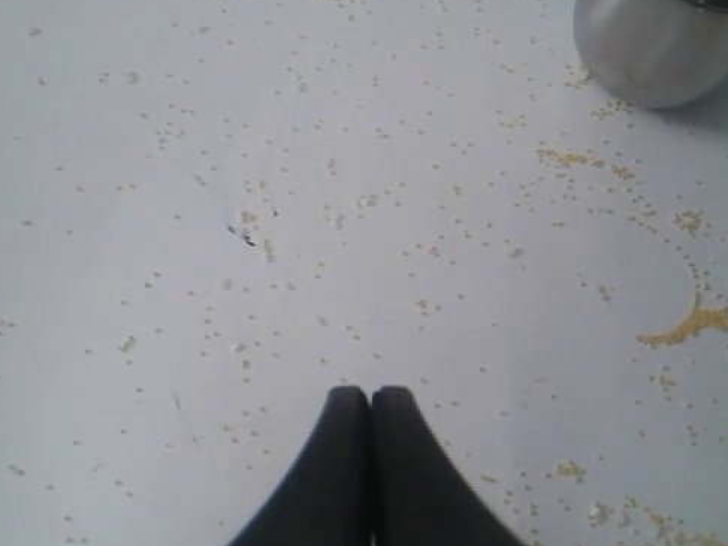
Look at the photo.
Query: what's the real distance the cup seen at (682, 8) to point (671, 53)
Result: 2.0 cm
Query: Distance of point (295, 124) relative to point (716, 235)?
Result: 17.7 cm
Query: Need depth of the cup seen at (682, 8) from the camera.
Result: 24.9 cm
